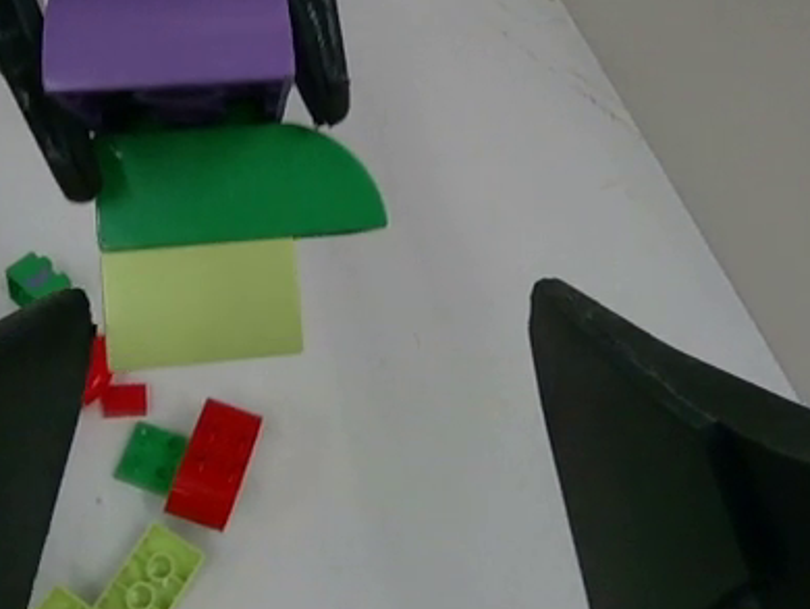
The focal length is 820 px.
Going from the top of the image toward the bottom, which do you get to later: the red lego near [206, 483] or the purple two-by-four brick near [183, 46]? -> the red lego
Using screen coordinates where y increases downward, is the dy needed to move a cursor from the red lego near [206, 483] to the purple two-by-four brick near [183, 46] negative or positive? -> negative
Would the purple two-by-four brick near [183, 46] need a longer hook than the red lego near [206, 483] to pull it in to the camera? -> no
To set a cup down right next to the purple two-by-four brick near [183, 46], which side of the image should it go on, left or right? -> left
Would a person facing the camera need to reach to their right to get the purple two-by-four brick near [183, 46]? -> yes
